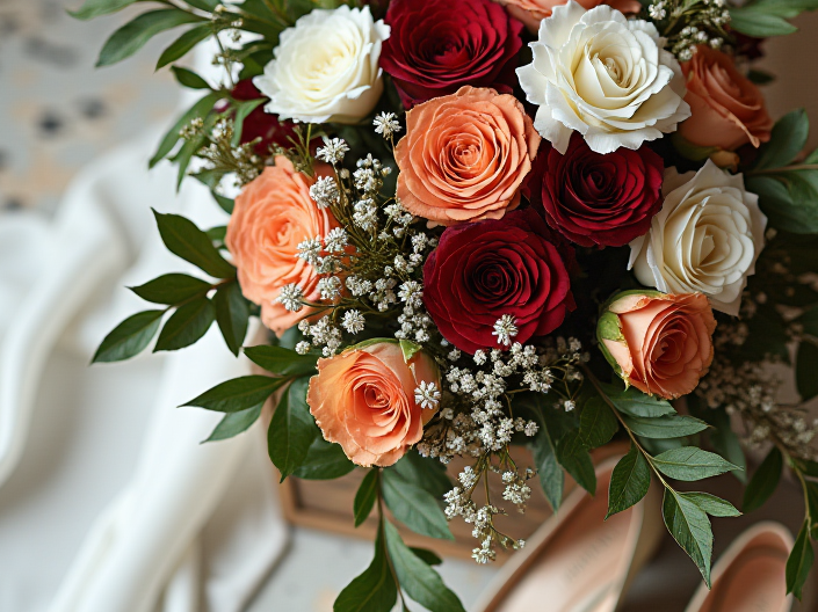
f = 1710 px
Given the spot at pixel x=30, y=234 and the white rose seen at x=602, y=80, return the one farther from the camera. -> spot at pixel x=30, y=234
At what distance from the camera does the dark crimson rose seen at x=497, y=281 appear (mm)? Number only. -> 719
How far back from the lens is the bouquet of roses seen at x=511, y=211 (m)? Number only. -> 0.724
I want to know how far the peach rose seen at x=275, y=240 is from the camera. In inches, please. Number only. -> 29.2
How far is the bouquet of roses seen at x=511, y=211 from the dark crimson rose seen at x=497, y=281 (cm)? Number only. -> 3.0
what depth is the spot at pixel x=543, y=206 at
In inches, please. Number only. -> 28.1
